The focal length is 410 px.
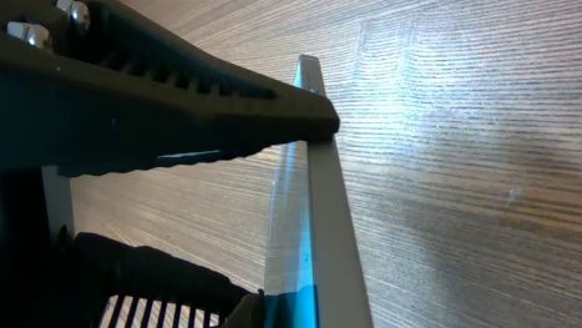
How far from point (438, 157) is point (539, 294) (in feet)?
0.24

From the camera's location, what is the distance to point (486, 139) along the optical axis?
0.596ft

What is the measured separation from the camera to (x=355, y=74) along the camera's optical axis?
0.25 meters

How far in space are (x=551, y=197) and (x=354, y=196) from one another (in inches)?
4.00

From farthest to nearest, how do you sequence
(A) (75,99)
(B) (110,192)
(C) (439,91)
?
(B) (110,192) → (C) (439,91) → (A) (75,99)

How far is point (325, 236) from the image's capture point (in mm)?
71

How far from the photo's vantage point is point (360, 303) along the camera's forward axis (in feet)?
0.20

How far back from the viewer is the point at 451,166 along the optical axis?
19.2cm

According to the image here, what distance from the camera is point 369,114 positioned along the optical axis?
235 mm

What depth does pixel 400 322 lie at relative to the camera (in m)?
0.20

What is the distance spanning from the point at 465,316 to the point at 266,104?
0.15 m

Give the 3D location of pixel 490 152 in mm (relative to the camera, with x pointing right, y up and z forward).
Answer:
(89, 5, 179)

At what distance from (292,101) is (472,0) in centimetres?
15.2

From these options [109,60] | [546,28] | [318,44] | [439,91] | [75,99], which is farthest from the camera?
[318,44]

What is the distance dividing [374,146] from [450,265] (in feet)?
0.25

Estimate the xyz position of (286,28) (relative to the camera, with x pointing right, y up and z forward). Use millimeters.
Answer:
(-4, 104, 309)

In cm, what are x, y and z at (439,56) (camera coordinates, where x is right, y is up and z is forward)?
(7.6, 5.5, 20.6)

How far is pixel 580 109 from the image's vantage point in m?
0.16

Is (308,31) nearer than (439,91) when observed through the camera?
No

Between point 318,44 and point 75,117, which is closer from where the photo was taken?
point 75,117

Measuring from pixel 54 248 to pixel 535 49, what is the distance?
0.660 feet

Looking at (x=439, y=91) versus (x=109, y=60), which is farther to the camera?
(x=439, y=91)

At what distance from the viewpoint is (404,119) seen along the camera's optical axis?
8.53 inches
